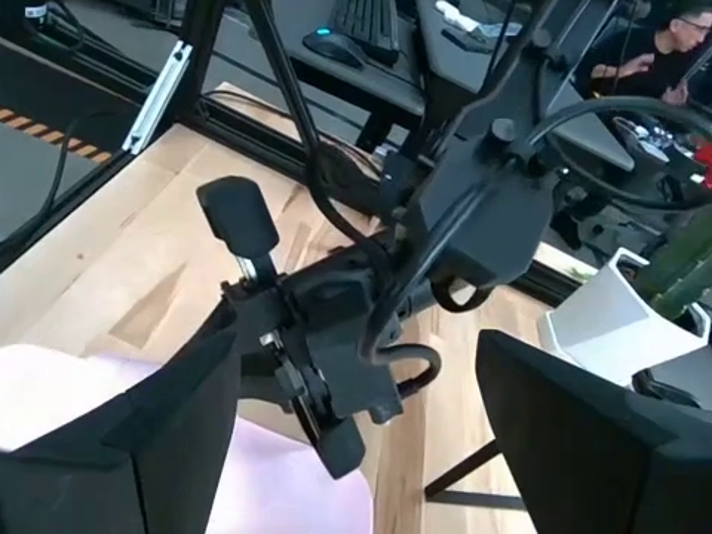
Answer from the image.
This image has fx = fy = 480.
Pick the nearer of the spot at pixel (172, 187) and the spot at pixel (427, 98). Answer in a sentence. Comparing how far the spot at pixel (172, 187) and the spot at pixel (427, 98) are from the camera, the nearer is the spot at pixel (172, 187).
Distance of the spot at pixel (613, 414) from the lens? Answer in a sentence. Relative to the camera, the spot at pixel (613, 414) sits at a depth of 0.069 m.
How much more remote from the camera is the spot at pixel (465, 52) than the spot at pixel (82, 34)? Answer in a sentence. Behind the spot at pixel (82, 34), at a greater camera distance, sits the spot at pixel (465, 52), by 0.395 m.
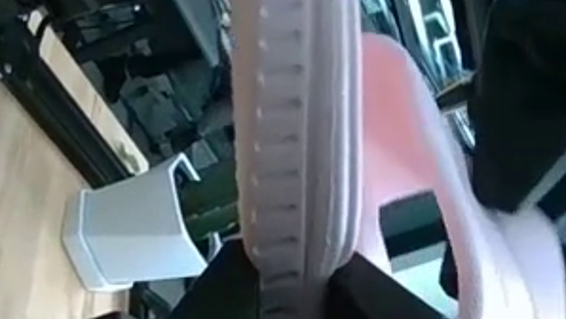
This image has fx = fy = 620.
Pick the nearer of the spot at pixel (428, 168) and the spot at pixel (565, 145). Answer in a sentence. Comparing how far the spot at pixel (428, 168) and the spot at pixel (565, 145) are from the camera, the nearer is the spot at pixel (428, 168).
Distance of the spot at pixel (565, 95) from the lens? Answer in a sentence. Relative to the camera, the spot at pixel (565, 95) sits at a depth of 0.219 m.
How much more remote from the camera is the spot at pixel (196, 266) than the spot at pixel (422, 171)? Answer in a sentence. Behind the spot at pixel (422, 171), at a greater camera distance, sits the spot at pixel (196, 266), by 0.505 m.
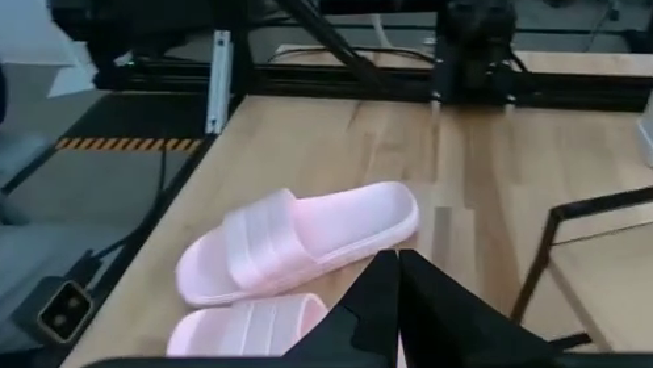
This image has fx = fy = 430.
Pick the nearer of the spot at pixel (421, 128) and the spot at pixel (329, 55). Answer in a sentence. Comparing how far the spot at pixel (421, 128) and the spot at pixel (329, 55) are from the camera, the nearer is the spot at pixel (421, 128).
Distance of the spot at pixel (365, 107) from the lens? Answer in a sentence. Relative to the camera, the spot at pixel (365, 107) sits at a depth of 0.655 m.
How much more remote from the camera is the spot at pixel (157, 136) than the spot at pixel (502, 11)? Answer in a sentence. Behind the spot at pixel (502, 11), at a greater camera distance, sits the spot at pixel (157, 136), by 1.691 m.
